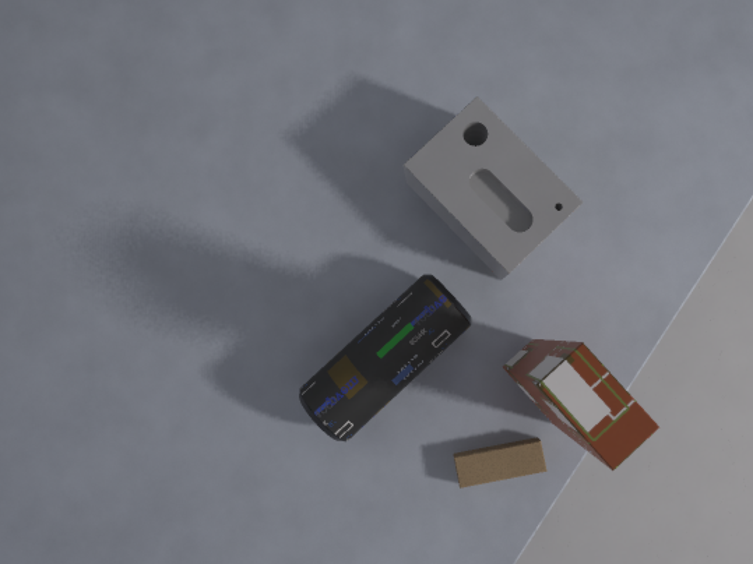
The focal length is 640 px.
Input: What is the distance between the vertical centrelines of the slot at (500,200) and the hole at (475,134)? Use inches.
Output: 2.1 inches.
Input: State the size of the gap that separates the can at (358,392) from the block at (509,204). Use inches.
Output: 1.5 inches.
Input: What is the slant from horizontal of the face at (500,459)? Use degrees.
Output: 0 deg.
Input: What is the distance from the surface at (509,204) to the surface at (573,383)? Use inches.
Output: 6.9 inches.
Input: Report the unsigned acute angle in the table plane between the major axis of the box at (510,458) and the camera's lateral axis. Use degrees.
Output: 10 deg.
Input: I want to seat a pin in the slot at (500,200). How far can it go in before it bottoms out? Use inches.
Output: 0.4 inches.
